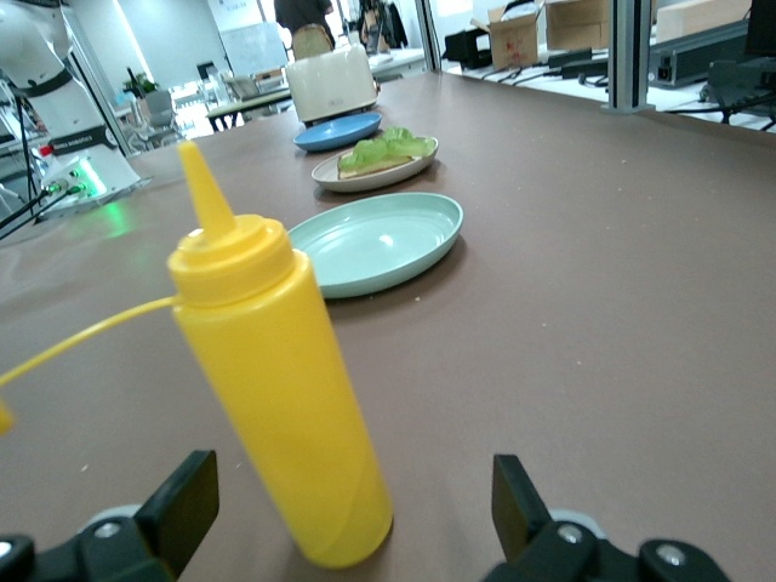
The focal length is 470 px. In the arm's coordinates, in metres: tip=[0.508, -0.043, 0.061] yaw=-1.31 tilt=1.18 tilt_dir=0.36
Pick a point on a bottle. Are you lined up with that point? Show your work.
Bottle: at (251, 315)
Going straight down, the gripper lands at: (404, 570)
Offset right in the picture: about -0.016 m
Offset up in the picture: about 0.005 m
Picture right, in the arm's axes = (cos(yaw), sin(yaw)) = (cos(-1.31), sin(-1.31)) = (0.258, -0.966)
Picture up, in the arm's axes = (-sin(yaw), cos(yaw)) = (0.966, 0.258)
Move = offset right * picture right + offset up * picture up = -0.016 * (0.258, -0.966) + 0.005 * (0.966, 0.258) = (0.001, 0.017) m
Target = tip + move = (0.508, -0.043) + (0.001, 0.017) = (0.509, -0.026) m
Distance to move = sqrt(0.001^2 + 0.017^2) = 0.017 m
Lined up (within 0.02 m)? 0.017 < 0.02, so yes
